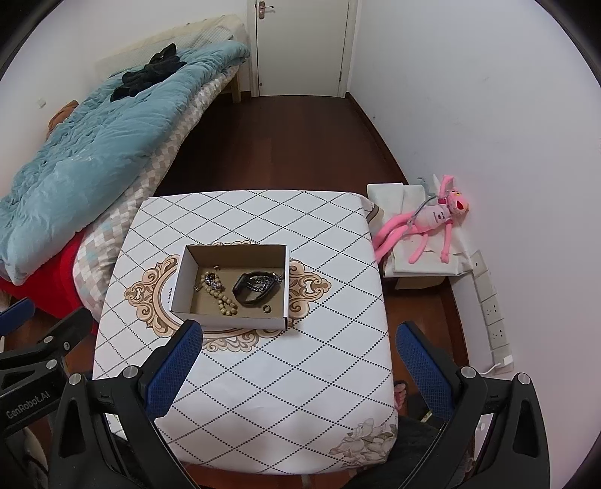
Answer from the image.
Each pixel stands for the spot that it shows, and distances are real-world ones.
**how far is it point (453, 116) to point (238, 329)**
1007 mm

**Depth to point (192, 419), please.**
270 mm

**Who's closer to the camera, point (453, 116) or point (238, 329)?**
point (238, 329)

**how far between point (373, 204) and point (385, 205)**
311 mm

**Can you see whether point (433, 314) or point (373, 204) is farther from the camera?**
point (433, 314)

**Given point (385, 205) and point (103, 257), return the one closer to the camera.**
point (103, 257)

